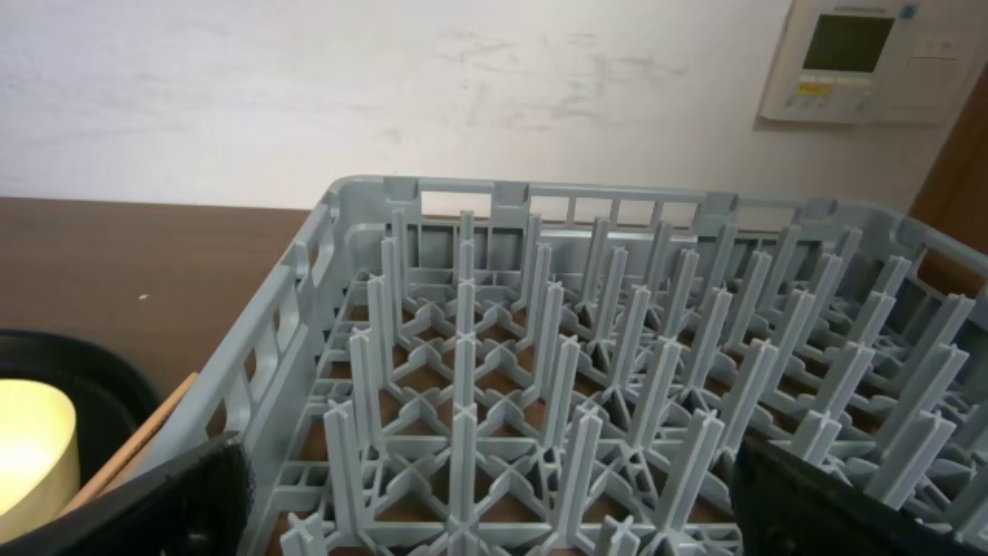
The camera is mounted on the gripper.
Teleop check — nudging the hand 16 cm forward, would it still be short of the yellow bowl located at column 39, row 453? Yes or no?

no

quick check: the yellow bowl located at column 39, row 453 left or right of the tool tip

left

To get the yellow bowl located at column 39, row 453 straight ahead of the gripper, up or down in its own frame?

down

